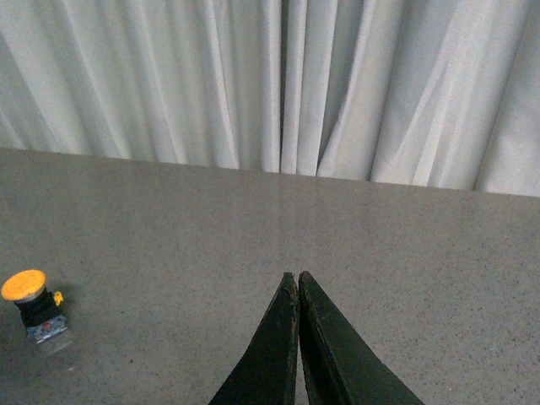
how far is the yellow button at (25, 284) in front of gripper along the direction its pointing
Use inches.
6.6
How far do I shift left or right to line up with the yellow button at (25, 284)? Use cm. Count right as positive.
-24.9
